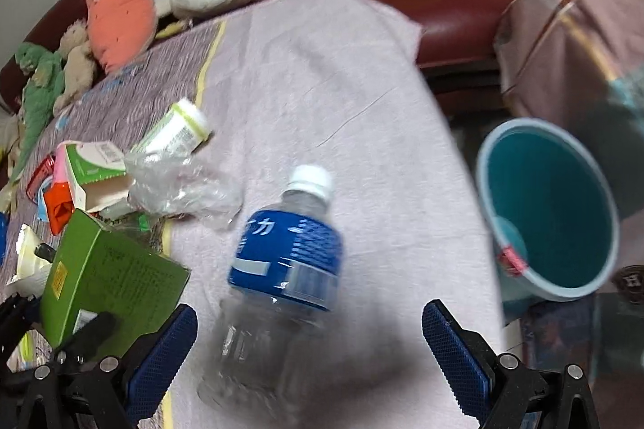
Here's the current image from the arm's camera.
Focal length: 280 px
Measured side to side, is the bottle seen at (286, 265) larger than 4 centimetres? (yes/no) Yes
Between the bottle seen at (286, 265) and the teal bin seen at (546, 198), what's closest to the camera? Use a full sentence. Of the two, the bottle seen at (286, 265) and the teal bin seen at (546, 198), the one nearest the camera is the bottle.
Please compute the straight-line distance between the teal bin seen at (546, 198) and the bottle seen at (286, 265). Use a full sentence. The distance of the teal bin seen at (546, 198) from the bottle seen at (286, 265) is about 0.455 metres.
